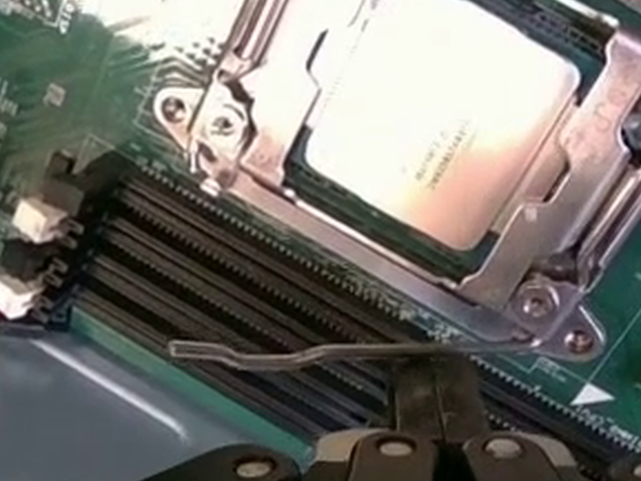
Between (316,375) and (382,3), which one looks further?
(316,375)

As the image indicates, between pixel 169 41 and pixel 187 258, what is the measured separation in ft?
0.150

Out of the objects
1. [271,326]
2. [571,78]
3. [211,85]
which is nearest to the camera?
[571,78]

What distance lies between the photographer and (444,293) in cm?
17.4

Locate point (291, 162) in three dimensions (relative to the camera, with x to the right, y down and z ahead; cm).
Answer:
(-0.5, -1.5, 16.9)

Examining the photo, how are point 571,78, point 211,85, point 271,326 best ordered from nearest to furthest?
point 571,78 < point 211,85 < point 271,326

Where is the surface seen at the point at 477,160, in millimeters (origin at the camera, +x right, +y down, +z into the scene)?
(29, -14, 156)

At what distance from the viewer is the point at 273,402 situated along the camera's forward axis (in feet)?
0.646

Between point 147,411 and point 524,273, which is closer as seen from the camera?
point 524,273

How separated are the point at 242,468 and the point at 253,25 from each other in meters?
0.084

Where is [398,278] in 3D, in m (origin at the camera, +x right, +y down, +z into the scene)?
(0.016, 0.007, 0.177)

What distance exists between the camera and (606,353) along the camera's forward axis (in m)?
0.173

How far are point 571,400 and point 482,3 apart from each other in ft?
0.273

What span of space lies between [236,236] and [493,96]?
0.203 ft

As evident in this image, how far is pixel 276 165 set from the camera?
16.8cm

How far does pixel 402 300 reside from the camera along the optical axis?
18.0 cm

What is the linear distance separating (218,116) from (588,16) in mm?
71

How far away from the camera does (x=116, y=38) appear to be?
176 millimetres

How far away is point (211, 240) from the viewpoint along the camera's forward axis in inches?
7.26

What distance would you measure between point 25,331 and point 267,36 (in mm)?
87

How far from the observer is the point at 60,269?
18.5 centimetres

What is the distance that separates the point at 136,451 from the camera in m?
0.199

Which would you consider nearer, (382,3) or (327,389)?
(382,3)
